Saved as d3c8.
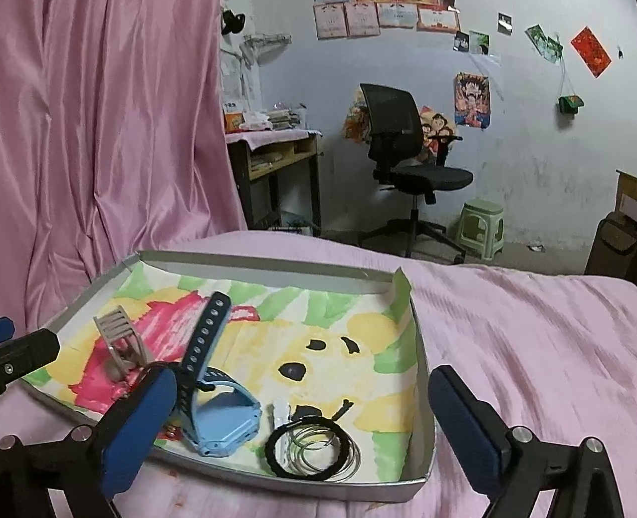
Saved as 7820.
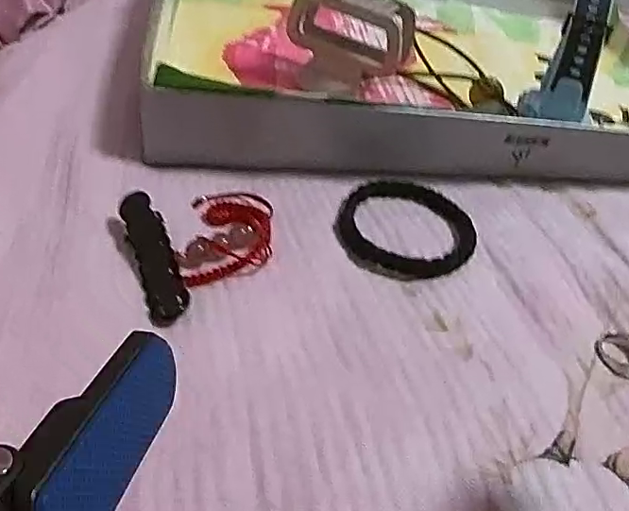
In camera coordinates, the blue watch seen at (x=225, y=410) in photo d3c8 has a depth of 7.3 in.
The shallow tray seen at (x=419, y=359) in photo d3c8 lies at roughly 9.0 in from the camera.
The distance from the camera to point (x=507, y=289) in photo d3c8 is 15.2 in.
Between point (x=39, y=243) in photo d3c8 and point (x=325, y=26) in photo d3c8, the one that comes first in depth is point (x=39, y=243) in photo d3c8.
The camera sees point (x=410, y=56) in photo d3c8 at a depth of 62.2 in.
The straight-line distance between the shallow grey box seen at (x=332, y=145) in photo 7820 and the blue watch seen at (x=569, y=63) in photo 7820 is 4.9 in.
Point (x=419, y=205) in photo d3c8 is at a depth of 73.6 in.
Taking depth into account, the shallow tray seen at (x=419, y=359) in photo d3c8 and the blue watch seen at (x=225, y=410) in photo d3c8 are 6.1 in apart.
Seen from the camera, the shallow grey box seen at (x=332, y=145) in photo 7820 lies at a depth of 9.0 in.
